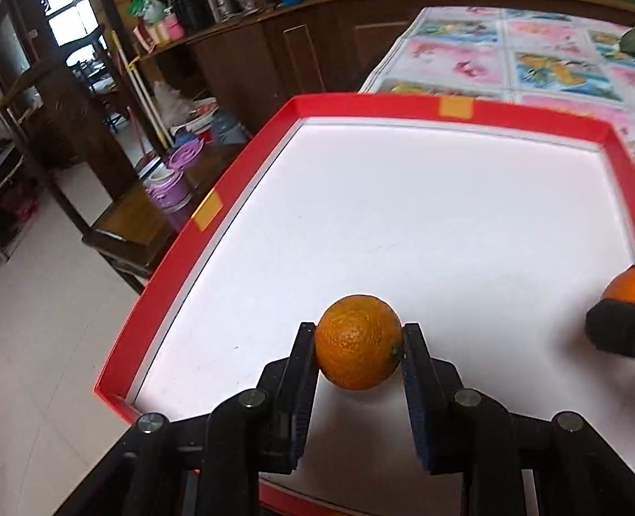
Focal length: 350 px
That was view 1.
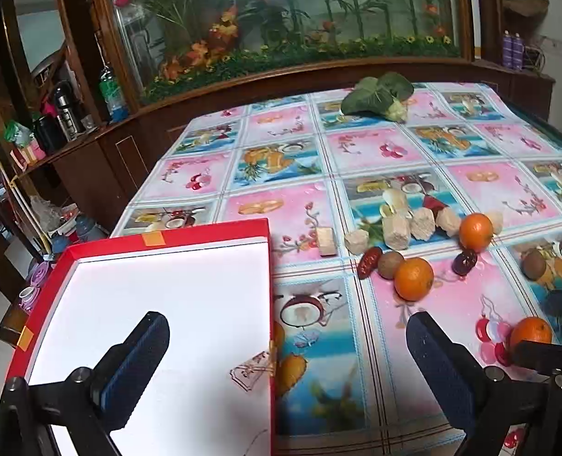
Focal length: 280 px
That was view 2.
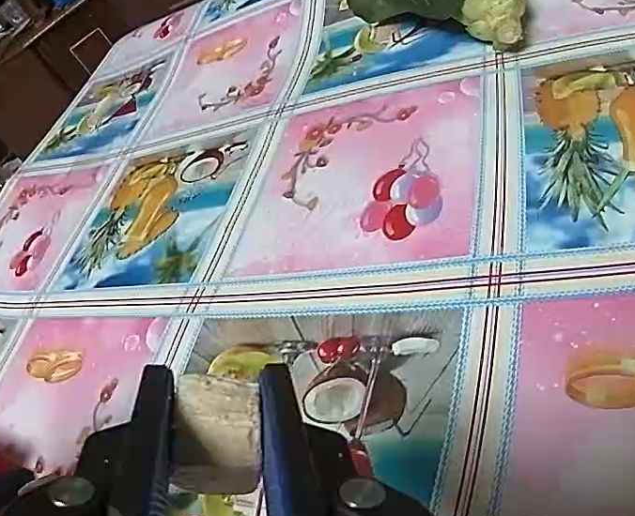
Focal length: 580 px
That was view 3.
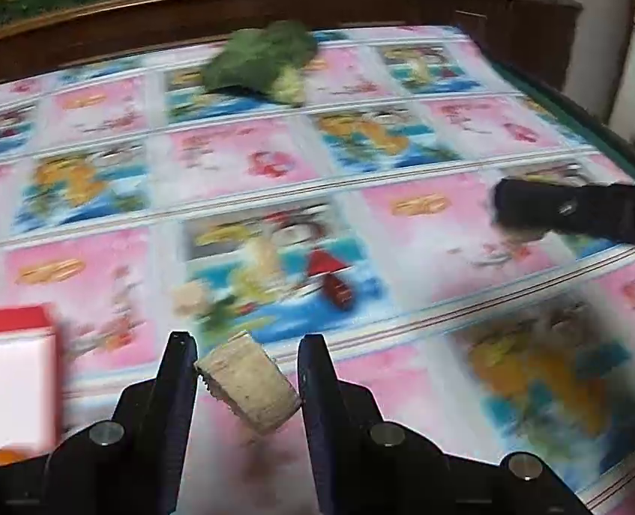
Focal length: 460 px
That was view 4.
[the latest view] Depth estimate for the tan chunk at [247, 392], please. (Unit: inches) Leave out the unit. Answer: 4.0
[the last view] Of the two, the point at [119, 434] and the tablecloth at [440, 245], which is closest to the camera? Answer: point at [119, 434]
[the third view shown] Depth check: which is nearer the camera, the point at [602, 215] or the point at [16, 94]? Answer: point at [602, 215]
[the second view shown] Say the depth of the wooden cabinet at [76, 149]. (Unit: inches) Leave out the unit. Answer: 46.7
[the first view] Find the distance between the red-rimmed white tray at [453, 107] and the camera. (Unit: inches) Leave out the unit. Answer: 8.8
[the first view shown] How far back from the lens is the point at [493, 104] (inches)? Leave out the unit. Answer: 8.2
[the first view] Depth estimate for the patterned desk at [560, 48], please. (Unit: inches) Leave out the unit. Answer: 13.1
